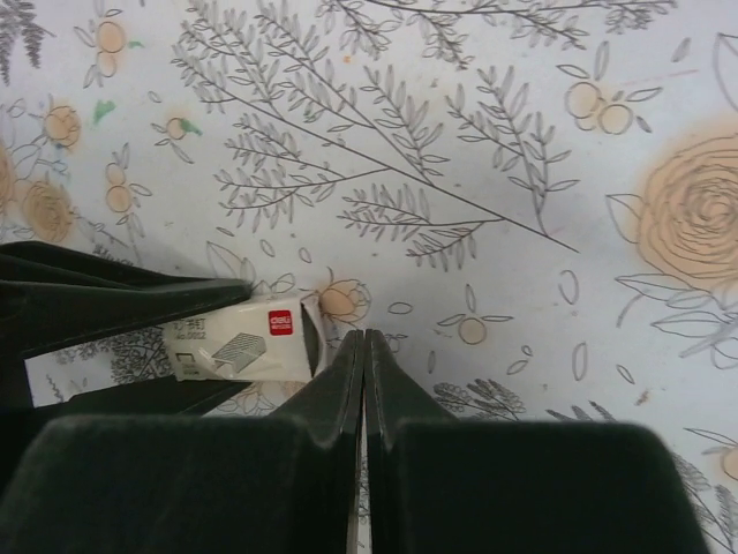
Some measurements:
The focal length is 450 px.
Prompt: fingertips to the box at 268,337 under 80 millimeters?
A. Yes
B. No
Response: A. Yes

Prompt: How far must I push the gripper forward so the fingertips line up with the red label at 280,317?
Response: 0.009 meters.

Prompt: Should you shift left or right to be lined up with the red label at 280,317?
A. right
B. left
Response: B. left

